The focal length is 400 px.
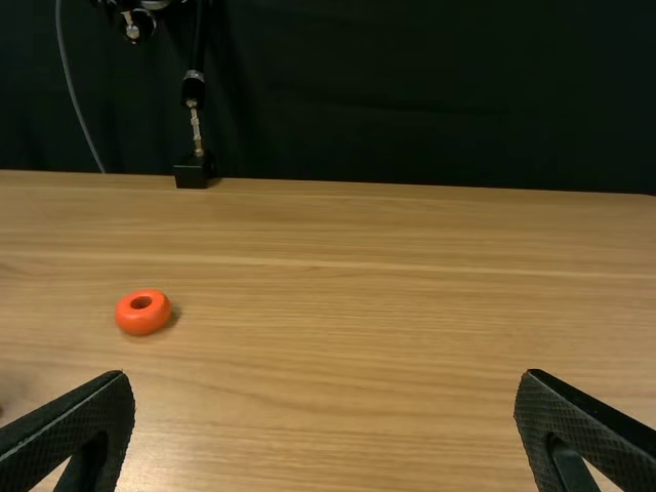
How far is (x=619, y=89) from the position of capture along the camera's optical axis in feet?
1.965

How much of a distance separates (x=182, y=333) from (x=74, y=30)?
583 mm

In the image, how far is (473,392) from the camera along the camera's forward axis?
28.1cm

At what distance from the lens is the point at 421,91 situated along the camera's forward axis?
63.3 centimetres

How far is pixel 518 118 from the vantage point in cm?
63.6

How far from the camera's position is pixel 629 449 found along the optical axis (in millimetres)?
60

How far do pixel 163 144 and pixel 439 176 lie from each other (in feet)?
1.618

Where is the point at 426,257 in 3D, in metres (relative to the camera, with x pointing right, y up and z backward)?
(0.114, -0.011, -0.432)

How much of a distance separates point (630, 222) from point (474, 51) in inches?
12.86

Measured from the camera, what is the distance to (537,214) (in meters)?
0.528

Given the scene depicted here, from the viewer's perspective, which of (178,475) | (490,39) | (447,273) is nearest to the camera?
(178,475)

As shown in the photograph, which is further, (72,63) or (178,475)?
(72,63)

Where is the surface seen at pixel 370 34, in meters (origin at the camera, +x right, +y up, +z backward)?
(0.075, 0.325, -0.601)

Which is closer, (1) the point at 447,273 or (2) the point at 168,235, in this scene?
(1) the point at 447,273

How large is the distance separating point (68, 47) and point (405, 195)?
59.1 centimetres

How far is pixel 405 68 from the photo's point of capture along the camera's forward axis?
24.38 inches

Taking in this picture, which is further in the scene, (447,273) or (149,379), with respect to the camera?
(447,273)

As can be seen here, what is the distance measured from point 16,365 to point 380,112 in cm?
57.9

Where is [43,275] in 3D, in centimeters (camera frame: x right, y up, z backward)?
(-27.9, -2.7, -39.5)

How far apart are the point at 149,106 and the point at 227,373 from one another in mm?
557

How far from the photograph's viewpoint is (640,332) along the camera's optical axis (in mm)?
336

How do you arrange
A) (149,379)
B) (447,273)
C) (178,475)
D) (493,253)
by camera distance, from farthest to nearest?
(493,253) → (447,273) → (149,379) → (178,475)

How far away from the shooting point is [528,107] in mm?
626
